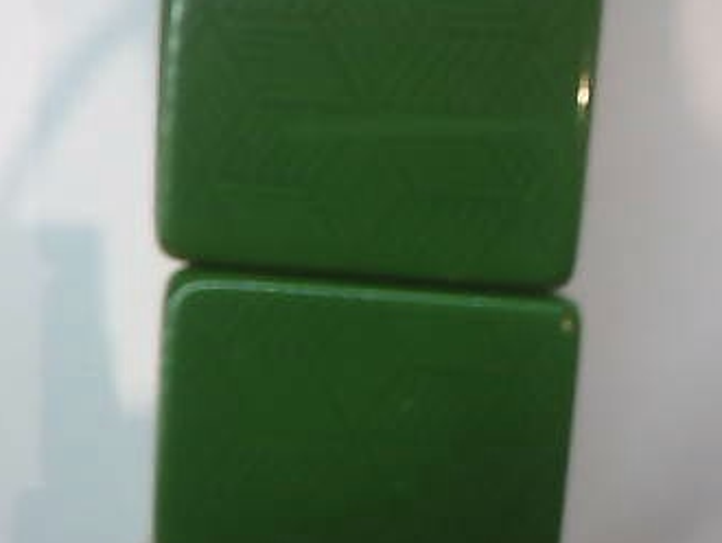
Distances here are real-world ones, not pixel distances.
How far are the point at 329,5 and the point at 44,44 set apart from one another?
0.213 ft

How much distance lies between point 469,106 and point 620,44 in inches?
2.02

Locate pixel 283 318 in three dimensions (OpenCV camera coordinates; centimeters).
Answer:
(-0.8, 0.5, 10.1)

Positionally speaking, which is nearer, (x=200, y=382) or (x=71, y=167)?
(x=200, y=382)

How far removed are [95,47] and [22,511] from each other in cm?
7.0

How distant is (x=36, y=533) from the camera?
0.502ft

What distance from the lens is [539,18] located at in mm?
97

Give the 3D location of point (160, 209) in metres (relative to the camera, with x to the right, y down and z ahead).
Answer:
(-0.020, -0.006, 0.103)

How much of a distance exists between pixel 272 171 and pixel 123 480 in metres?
0.07

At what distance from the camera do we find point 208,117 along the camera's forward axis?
0.10 meters

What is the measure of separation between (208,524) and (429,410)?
27 mm

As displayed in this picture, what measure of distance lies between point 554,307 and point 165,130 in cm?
4.3

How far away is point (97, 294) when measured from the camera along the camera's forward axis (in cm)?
15.0

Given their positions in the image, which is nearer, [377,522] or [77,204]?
[377,522]

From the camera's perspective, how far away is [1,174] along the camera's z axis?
15.0 centimetres

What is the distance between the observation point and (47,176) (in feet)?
0.49

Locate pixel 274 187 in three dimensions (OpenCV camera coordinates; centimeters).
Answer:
(-0.9, -0.8, 10.1)

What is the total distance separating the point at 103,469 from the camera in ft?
0.50

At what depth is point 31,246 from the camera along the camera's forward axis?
0.15 m

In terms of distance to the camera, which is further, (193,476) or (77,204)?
(77,204)

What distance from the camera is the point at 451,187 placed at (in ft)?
0.32
